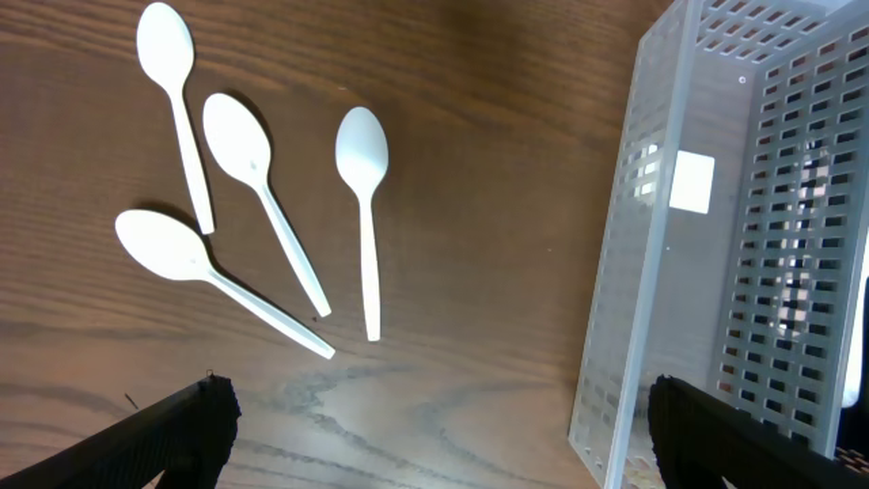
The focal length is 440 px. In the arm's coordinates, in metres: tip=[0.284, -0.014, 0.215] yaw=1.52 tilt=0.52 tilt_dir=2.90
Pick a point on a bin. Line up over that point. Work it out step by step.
Bin: at (706, 258)
Going straight down, the gripper lands at: (402, 308)
Error right in the picture ≈ 0.236 m
Error up in the picture ≈ 0.040 m
Picture right, in the arm's axes = (cos(yaw), sin(yaw)) = (cos(1.52), sin(1.52)) = (0.051, 0.999)
Picture up, in the arm's axes = (-sin(yaw), cos(yaw)) = (-0.999, 0.051)
Move = error right · picture right + error up · picture up = 0.236 · (0.051, 0.999) + 0.040 · (-0.999, 0.051) = (-0.028, 0.238) m
New position = tip + move = (0.284, -0.014) + (-0.028, 0.238) = (0.256, 0.224) m
Length of the move = √((-0.028)² + 0.238²) = 0.240 m
Lined up before moving (within 0.02 m)? 0.240 ≥ 0.02, so no
